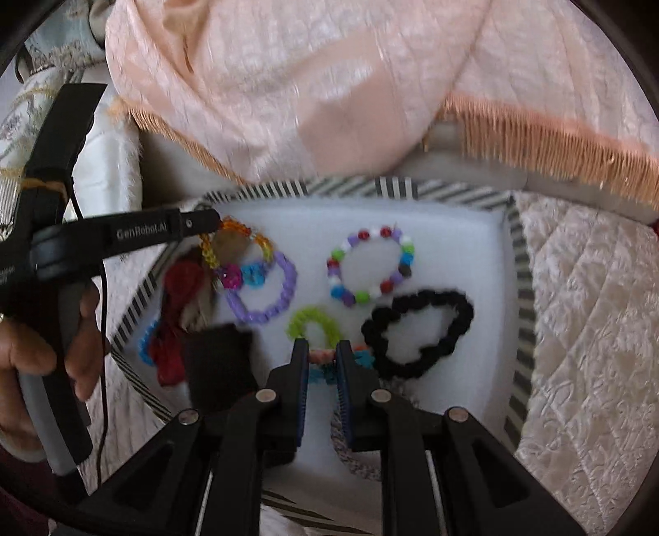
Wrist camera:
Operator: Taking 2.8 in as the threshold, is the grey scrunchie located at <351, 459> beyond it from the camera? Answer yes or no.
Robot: yes
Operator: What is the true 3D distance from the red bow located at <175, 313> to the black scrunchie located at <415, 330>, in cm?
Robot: 19.0
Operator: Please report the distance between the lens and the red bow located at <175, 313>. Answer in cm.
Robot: 19.3
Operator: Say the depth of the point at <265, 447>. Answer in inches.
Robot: 2.6
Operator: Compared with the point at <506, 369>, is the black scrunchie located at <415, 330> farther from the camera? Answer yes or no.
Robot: yes
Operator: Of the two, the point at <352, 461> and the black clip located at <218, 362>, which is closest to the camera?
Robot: point at <352, 461>
